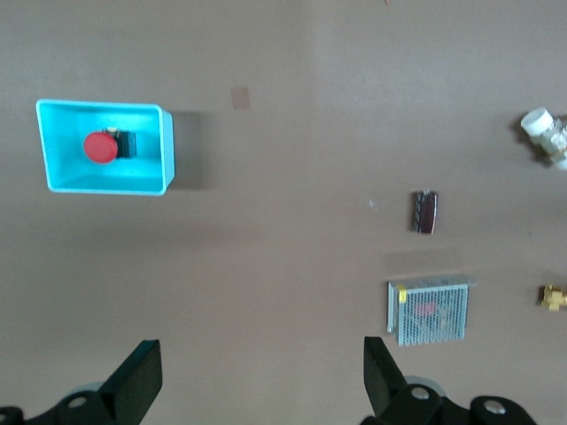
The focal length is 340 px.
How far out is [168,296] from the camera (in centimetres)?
54.2

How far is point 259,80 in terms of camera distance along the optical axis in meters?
0.46

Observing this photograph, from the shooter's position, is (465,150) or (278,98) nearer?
(278,98)

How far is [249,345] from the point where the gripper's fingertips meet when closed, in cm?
44.2

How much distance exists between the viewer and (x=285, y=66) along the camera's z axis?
18.06 inches

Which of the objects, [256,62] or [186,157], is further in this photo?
[186,157]

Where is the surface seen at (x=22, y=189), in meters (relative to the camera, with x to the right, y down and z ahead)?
(-0.377, -0.038, 0.486)

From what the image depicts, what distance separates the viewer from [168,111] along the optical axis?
18.37 inches

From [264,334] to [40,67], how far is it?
49.9 cm

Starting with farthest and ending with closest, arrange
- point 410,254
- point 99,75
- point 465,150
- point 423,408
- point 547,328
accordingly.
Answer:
point 547,328
point 410,254
point 465,150
point 99,75
point 423,408

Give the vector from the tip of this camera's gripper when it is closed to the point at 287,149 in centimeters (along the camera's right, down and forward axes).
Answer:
(1.2, -15.8, 32.5)

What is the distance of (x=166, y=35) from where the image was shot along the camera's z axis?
442 millimetres

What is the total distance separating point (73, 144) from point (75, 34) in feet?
0.46

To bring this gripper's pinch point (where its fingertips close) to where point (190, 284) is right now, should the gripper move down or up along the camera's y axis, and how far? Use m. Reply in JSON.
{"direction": "down", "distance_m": 0.045}

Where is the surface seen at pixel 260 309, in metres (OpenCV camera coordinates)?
(-0.041, 0.151, 0.557)

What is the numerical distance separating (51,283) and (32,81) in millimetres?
295

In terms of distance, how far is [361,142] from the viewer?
0.49m

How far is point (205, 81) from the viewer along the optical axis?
45.9cm

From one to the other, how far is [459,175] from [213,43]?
1.302 ft

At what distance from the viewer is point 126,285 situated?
53.3cm

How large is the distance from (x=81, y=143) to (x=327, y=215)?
362 mm

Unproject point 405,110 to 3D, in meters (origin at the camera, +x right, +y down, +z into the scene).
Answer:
(0.168, -0.150, 0.482)

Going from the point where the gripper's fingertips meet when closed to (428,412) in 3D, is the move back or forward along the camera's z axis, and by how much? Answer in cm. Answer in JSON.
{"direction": "back", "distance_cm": 6.9}

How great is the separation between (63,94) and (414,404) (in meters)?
0.54

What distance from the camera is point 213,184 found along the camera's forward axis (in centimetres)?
49.8

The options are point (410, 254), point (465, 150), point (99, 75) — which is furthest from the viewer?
point (410, 254)
